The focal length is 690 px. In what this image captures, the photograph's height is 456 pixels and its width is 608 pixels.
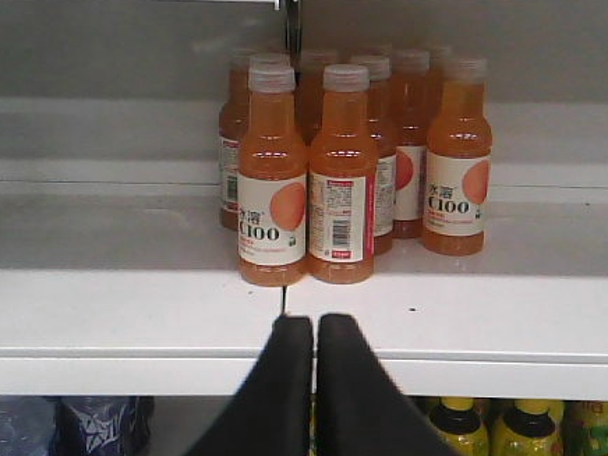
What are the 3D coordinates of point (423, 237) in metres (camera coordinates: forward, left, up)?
(0.720, -0.124, -0.010)

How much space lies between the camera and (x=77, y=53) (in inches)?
31.12

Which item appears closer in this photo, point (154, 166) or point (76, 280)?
point (76, 280)

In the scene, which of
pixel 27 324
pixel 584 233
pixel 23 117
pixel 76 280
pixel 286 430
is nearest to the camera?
pixel 286 430

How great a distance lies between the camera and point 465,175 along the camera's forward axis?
0.67 m

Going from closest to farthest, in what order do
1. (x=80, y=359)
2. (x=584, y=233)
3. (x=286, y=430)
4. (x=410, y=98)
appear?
(x=286, y=430)
(x=80, y=359)
(x=410, y=98)
(x=584, y=233)

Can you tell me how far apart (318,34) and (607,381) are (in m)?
0.47

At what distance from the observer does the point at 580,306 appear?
2.002 feet

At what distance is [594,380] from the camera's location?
53.8cm

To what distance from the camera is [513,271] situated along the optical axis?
67.2 cm

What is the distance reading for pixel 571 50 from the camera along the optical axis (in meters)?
0.79

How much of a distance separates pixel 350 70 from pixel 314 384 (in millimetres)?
512

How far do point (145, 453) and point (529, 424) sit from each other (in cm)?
45.1

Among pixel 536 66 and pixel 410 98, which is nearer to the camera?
pixel 410 98

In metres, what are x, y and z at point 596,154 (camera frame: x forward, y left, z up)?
(0.830, -0.351, 0.089)

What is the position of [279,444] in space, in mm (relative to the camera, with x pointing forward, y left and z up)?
(79, 3, -24)

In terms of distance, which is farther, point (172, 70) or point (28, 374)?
point (172, 70)

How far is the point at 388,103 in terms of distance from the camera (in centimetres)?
66.0

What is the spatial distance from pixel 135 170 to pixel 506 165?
0.45 metres

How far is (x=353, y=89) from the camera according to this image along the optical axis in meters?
0.58

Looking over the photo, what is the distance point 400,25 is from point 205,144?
0.878ft

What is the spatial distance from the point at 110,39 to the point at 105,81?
0.161 feet

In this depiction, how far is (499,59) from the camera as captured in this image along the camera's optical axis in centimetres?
79.1
